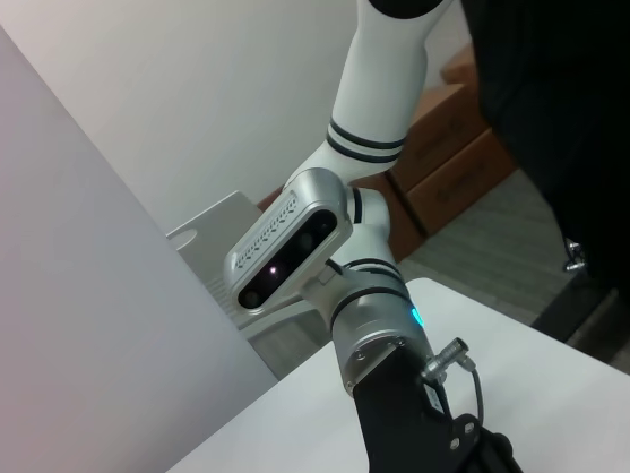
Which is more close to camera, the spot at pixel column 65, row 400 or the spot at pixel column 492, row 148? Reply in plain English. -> Going with the spot at pixel column 65, row 400.
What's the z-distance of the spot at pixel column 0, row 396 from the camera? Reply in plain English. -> About 0.72 m from the camera.
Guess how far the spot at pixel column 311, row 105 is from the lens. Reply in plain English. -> Roughly 2.90 m.
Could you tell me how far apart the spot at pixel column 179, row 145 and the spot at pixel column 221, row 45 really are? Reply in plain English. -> Around 0.42 m.
